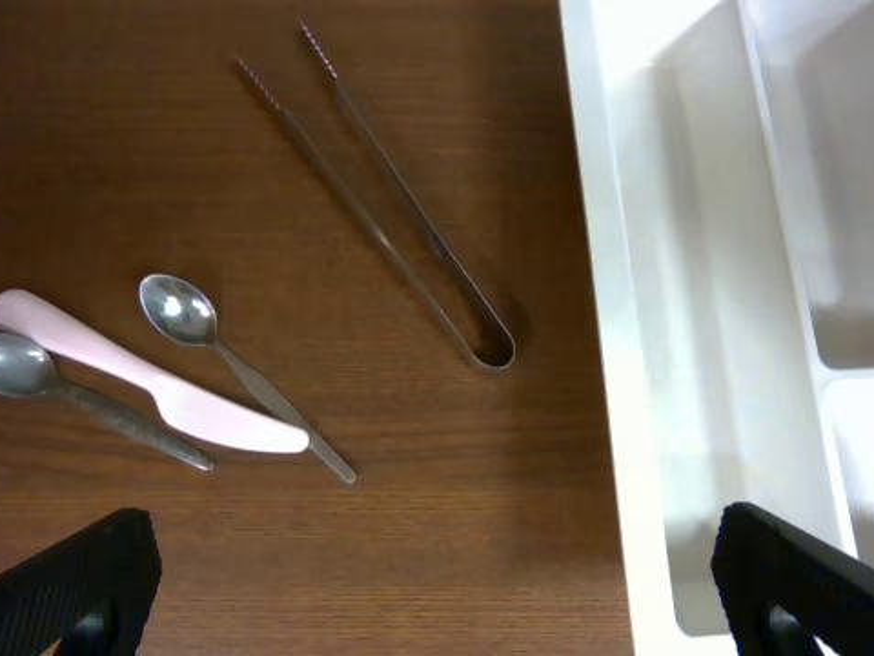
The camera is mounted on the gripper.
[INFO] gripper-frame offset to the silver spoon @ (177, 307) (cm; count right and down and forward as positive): (-12.5, +4.2, +18.7)
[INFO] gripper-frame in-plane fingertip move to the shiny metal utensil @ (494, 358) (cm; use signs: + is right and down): (+2.8, +7.2)
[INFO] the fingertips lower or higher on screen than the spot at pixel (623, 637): higher
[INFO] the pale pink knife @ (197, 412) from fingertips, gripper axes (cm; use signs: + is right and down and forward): (-11.8, +9.0, +16.9)
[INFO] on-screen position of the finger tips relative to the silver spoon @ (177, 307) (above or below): below
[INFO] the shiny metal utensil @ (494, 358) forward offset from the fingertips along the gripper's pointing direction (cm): 19.2
